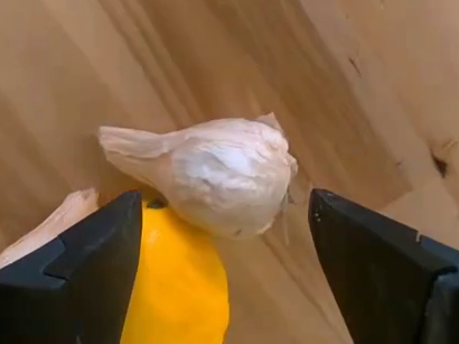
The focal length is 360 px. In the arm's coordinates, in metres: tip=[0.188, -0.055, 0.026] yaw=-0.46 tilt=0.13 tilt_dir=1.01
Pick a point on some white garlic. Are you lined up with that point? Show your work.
White garlic: pixel (212, 174)
Spot straight below the gripper: (233, 204)
Offset right in the picture ≈ -0.007 m
Offset up in the picture ≈ 0.009 m
Picture right, in the arm's axes = (cos(yaw), sin(yaw)) = (cos(-0.46), sin(-0.46)) = (0.896, -0.444)
Picture up, in the arm's axes = (-sin(yaw), cos(yaw)) = (0.444, 0.896)
Move = offset right · picture right + offset up · picture up = -0.007 · (0.896, -0.444) + 0.009 · (0.444, 0.896) = (-0.002, 0.011) m
Target = tip + move = (0.188, -0.055) + (-0.002, 0.011) = (0.186, -0.044) m
Length of the move = √((-0.002)² + 0.011²) = 0.011 m
Lined up (within 0.02 m)? 0.011 < 0.02, so yes
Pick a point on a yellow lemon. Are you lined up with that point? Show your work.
Yellow lemon: pixel (174, 276)
Spot straight below the gripper: (233, 204)
Offset right in the picture ≈ -0.018 m
Offset up in the picture ≈ -0.024 m
Picture right, in the arm's axes = (cos(yaw), sin(yaw)) = (cos(-0.46), sin(-0.46)) = (0.896, -0.444)
Picture up, in the arm's axes = (-sin(yaw), cos(yaw)) = (0.444, 0.896)
Move = offset right · picture right + offset up · picture up = -0.018 · (0.896, -0.444) + (-0.024) · (0.444, 0.896) = (-0.027, -0.014) m
Target = tip + move = (0.188, -0.055) + (-0.027, -0.014) = (0.161, -0.069) m
Length of the move = √((-0.027)² + (-0.014)²) = 0.030 m
Lined up (within 0.02 m)? 0.030 ≥ 0.02, so no
